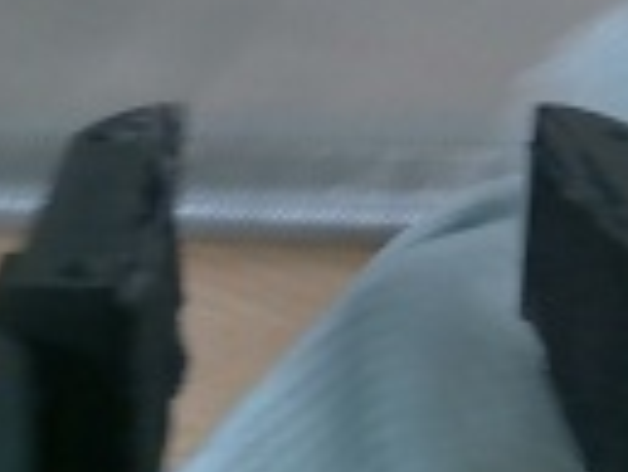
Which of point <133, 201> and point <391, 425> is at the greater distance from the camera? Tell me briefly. Point <391, 425>.
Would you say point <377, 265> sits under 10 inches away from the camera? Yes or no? Yes
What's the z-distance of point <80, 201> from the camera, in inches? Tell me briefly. Point <80, 201> sits about 3.3 inches away.
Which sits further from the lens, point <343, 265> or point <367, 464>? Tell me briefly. The farther one is point <343, 265>.
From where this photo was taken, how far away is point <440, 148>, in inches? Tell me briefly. 8.5 inches or so.
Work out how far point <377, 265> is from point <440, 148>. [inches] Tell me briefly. The distance is about 1.8 inches.
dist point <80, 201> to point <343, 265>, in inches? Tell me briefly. Around 4.7 inches.
